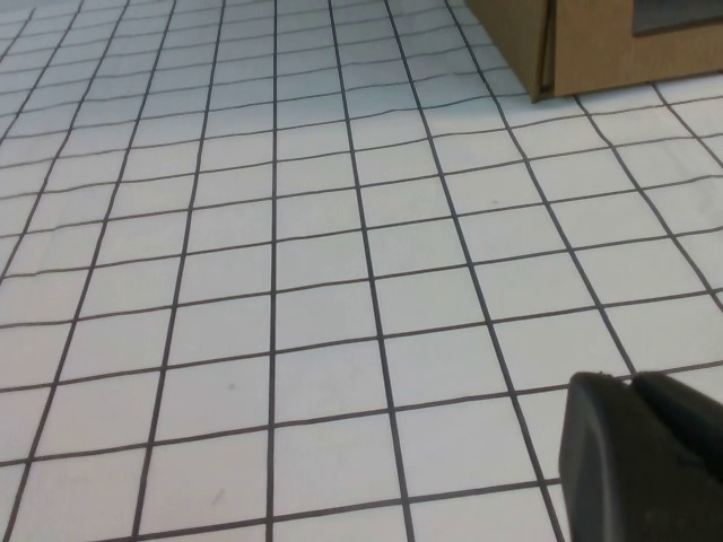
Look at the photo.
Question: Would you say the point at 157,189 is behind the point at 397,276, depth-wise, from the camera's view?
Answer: Yes

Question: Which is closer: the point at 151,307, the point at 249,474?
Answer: The point at 249,474

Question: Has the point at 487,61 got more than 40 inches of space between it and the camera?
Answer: No

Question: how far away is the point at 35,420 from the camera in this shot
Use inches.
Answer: Approximately 11.0 inches

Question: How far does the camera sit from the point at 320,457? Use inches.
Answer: Approximately 9.8 inches

